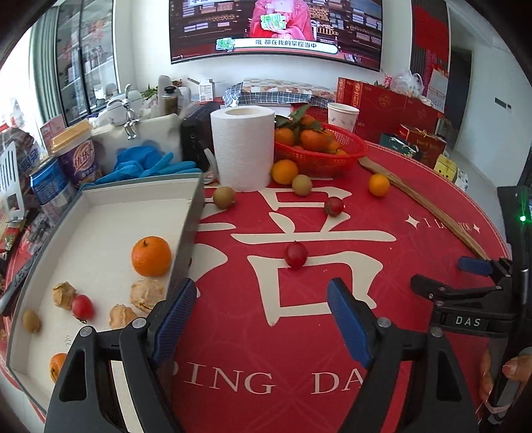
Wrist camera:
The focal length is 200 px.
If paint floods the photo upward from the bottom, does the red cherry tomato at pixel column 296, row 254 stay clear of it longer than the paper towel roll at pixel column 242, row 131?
No.

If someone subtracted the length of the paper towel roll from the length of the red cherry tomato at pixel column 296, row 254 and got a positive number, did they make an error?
Yes.

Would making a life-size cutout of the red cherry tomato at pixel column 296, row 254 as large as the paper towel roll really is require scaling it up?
Yes.

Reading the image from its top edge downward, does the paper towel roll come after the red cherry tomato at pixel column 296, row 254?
No.

